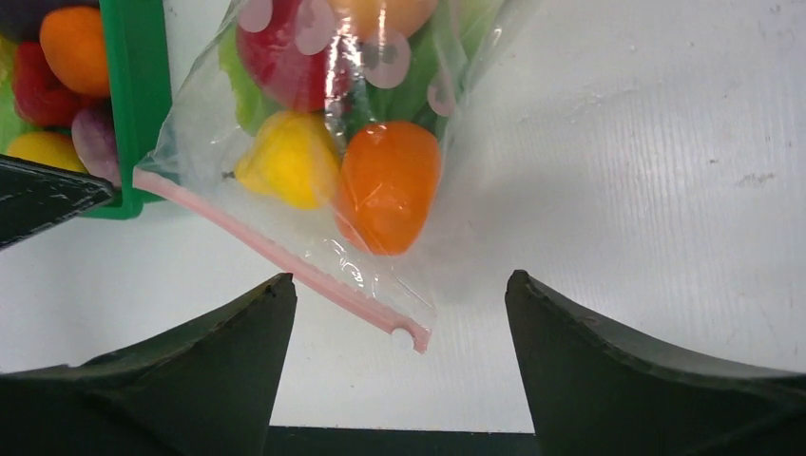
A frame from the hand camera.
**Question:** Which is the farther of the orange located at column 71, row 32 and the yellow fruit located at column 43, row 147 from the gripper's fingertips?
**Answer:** The yellow fruit.

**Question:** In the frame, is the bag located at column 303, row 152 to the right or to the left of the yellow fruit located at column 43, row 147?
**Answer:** Right.

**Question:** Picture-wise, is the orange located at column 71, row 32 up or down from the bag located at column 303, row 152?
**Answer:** Up.

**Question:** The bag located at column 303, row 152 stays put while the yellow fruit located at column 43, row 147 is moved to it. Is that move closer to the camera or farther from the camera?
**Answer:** Closer.

